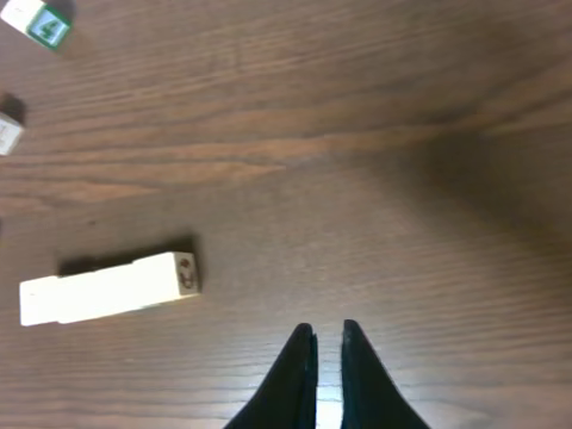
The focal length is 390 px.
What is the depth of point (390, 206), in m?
0.27
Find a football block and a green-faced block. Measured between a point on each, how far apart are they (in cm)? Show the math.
Football block: pixel (105, 292), depth ≈ 26.1 cm
Green-faced block: pixel (50, 25), depth ≈ 32.5 cm
Gap in the image plane ≈ 22.9 cm
Depth gap = 32.5 - 26.1 = 6.4 cm
Total distance = √(gap in the image plane² + depth gap²) = √(22.9² + 6.4²) = 23.8 cm
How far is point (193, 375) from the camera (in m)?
0.27
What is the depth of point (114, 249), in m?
0.30
